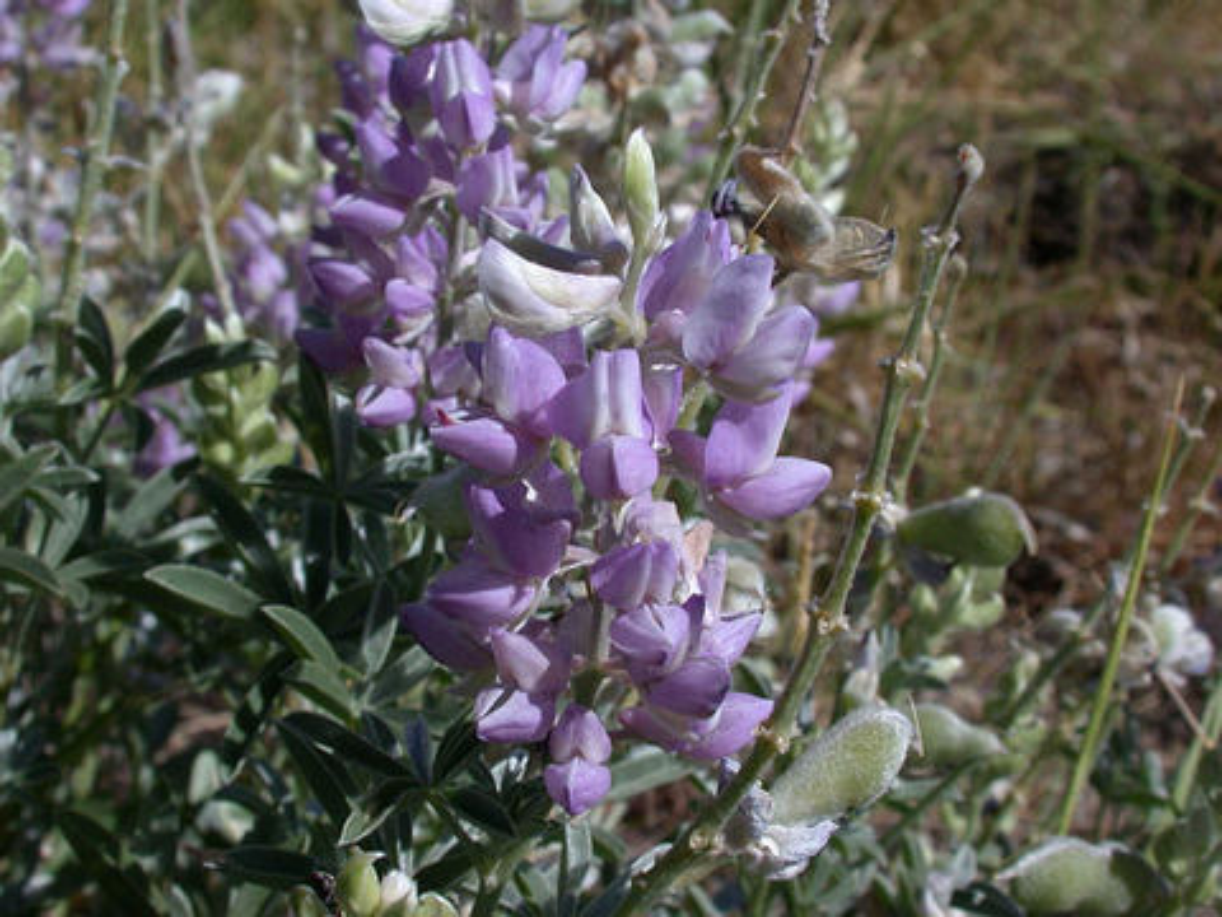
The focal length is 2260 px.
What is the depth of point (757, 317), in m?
0.237
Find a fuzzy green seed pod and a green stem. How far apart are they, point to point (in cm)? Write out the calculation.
Fuzzy green seed pod: at (843, 767), depth ≈ 25.4 cm
Green stem: at (1118, 630), depth ≈ 33.0 cm
Offset across the image ≈ 4.9 cm
Depth offset = 33.0 − 25.4 = 7.6 cm
Straight-line distance = √(offset across the image² + depth offset²) = √(4.9² + 7.6²) = 9.0 cm
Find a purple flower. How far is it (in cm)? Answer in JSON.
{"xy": [749, 464], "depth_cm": 24.5}
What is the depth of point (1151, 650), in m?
0.364
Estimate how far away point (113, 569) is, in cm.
32.8
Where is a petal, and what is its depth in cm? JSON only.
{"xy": [540, 294], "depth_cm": 23.6}
